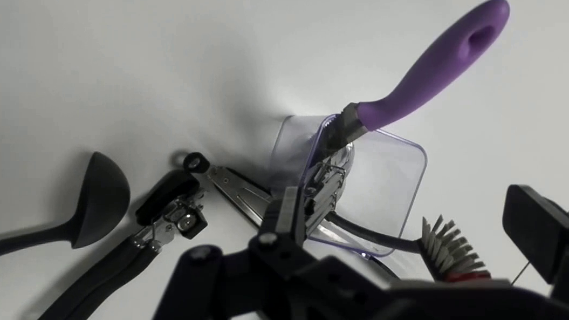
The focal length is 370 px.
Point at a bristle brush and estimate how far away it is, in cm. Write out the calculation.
Location: (451, 251)
Edges: (427, 268), (467, 240)
Span in pixels = √((467 - 427)² + (268 - 240)²) = 49 px
Physical span ≈ 3.7 cm
Distance from the camera = focal length · physical span / span in pixels = 370 · 3.7 / 49 = 27.9 cm
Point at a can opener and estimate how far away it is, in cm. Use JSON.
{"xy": [117, 265], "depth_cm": 37.2}
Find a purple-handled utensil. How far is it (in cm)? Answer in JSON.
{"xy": [435, 67], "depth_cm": 21.7}
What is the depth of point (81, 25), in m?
0.369
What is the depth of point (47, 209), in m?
0.377
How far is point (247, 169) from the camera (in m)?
0.440
